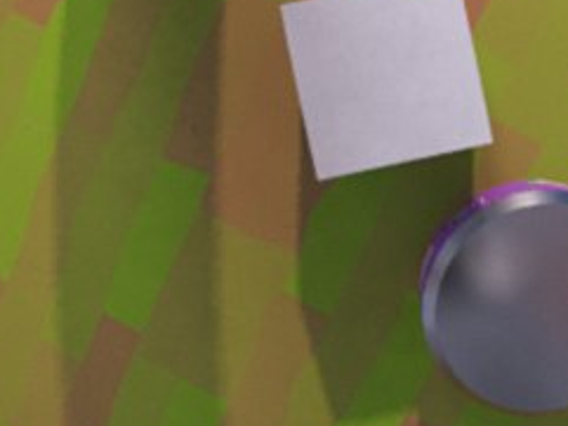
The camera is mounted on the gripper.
How far is pixel <239, 123> from where the picture was taken?
[A] 57.1 cm
[B] 26.6 cm
Answer: B
Can you see whether the can seen at <536, 297> or pixel <180, 168> is farther from the camera?
[A] the can seen at <536, 297>
[B] pixel <180, 168>
Answer: B
What's the distance to pixel <236, 285> from the camera position?
[A] 27.8 cm
[B] 12.7 cm
Answer: A
In terms of distance to the camera, which is greater: the block seen at <385, 74> or pixel <293, 231>?
[A] pixel <293, 231>
[B] the block seen at <385, 74>
Answer: A
How far off is the can seen at <536, 297> from pixel <512, 154>?
[A] 2.7 cm
[B] 1.3 cm
[C] 5.8 cm
[D] 0.6 cm
Answer: C
